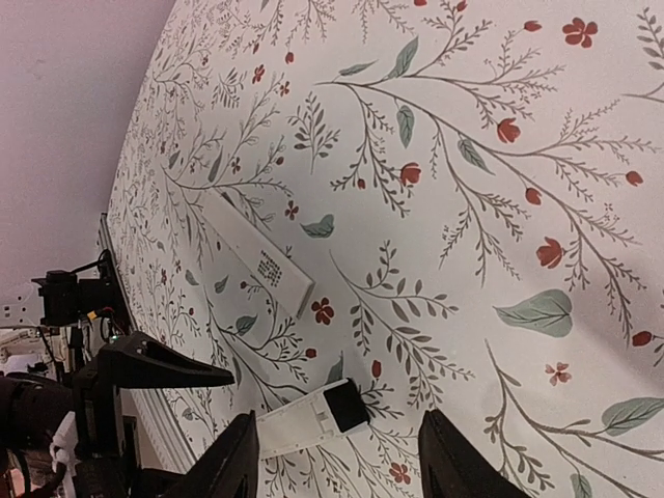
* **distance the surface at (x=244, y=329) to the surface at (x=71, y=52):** 58.7 centimeters
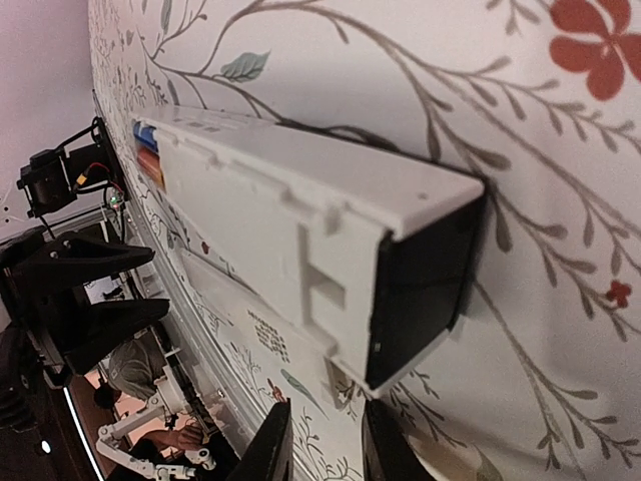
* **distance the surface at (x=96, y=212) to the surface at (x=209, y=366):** 60.7 centimeters
